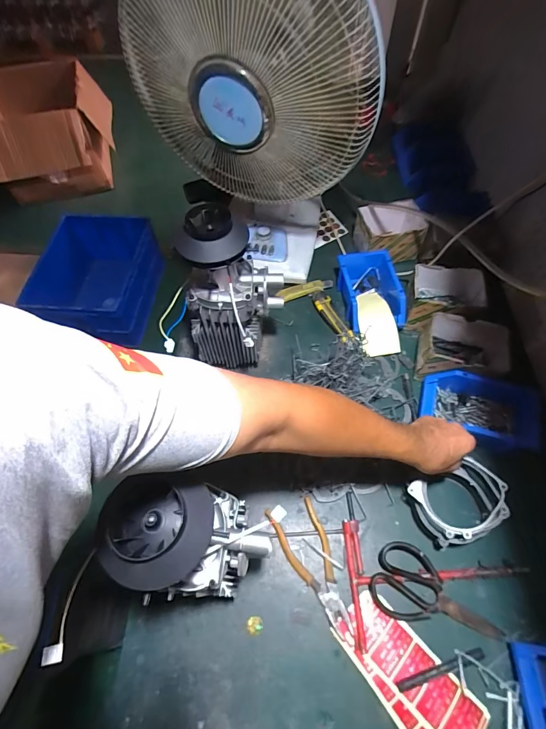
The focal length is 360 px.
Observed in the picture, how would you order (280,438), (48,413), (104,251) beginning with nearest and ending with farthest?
(48,413)
(280,438)
(104,251)

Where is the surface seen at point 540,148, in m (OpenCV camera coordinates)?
(0.597, -0.481, 0.812)

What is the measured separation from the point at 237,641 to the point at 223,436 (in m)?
0.435

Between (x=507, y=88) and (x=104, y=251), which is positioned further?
(x=104, y=251)

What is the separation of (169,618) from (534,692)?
508 millimetres

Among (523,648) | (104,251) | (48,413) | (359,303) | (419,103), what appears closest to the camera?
(48,413)

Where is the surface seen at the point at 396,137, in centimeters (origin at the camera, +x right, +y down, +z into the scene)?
(37.7, -69.3, 111.0)

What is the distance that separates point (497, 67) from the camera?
91.4cm

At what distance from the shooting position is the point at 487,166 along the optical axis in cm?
90.1

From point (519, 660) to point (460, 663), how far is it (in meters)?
0.076

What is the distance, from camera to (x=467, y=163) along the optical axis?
91.0cm

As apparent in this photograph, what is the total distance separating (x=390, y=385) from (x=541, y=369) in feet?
0.956

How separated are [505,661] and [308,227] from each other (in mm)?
899

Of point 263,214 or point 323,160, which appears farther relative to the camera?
point 263,214

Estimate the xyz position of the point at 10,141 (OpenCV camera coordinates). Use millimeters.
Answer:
(-1385, -1175, 1921)

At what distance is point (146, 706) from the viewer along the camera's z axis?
506 mm

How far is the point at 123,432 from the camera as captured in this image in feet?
0.688

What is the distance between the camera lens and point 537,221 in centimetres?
72.7

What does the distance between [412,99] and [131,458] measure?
1265mm

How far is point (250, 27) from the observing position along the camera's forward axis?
51.3cm

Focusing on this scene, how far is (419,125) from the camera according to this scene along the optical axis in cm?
110.1

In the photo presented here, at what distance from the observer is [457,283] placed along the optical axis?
0.800 m
